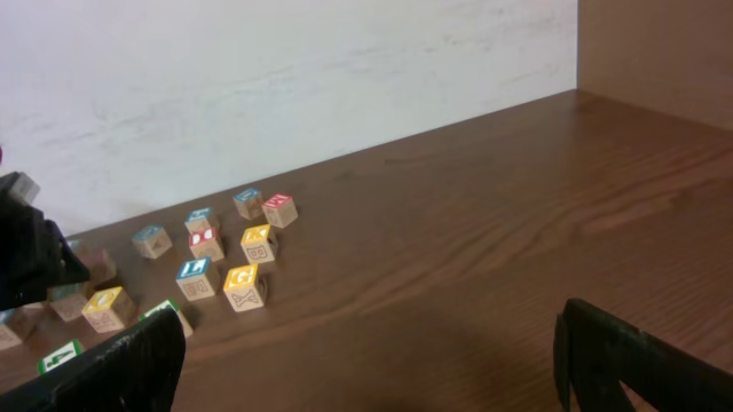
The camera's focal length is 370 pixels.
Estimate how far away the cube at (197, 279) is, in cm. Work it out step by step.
True span ≈ 4.0 cm
Opposite edges: (193, 260), (202, 298)
Apparent span = √((202 - 193)² + (298 - 260)²) = 39 px
Distance = focal length × true span / apparent span = 370 × 4.0 / 39 = 37.9 cm
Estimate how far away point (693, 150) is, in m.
0.434
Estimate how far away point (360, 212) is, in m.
0.468
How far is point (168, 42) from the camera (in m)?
0.497
